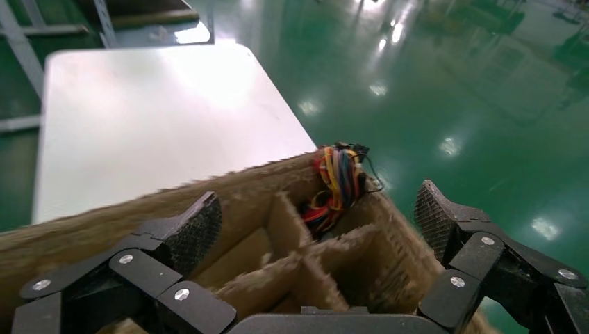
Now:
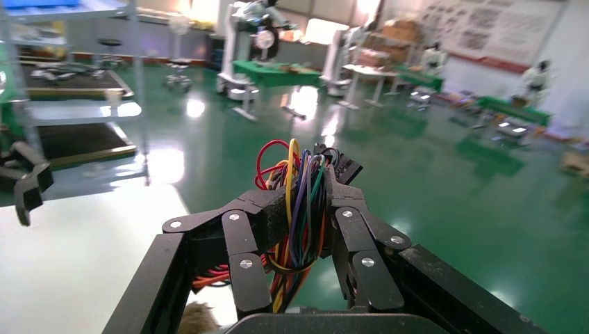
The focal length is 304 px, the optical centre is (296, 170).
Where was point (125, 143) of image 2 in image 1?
[186, 6]
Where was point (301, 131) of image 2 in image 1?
[371, 14]
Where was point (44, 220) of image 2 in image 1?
[115, 68]
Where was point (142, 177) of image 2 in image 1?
[207, 45]
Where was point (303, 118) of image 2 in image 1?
[375, 1]
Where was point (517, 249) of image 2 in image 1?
out of view
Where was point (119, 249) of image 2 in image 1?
[198, 104]
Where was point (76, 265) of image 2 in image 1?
[156, 114]
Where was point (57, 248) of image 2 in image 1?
[135, 95]
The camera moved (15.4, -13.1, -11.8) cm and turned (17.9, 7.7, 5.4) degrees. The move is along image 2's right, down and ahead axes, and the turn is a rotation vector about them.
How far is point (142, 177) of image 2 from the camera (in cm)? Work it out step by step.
Match in image 1: (207, 45)
Lens distortion: small
Without the rotation = (207, 45) rotated by (-17.9, -7.7, -5.4) degrees = (162, 153)
Disparity in y = 153 - 177 = -24 px
Pixels from centre = 153 - 170 = -17 px
Depth = (focal length * move down - pixels from centre * move ahead) / disparity = (304 * (-13.1) - (-17) * (-11.8)) / (-24) = (-3982.4 - 200.6) / (-24) = -4183 / (-24) = 174.3 cm
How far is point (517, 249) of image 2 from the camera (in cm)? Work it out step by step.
Match in image 1: out of view, so can't triangulate
Estimated depth ~ 240.0 cm
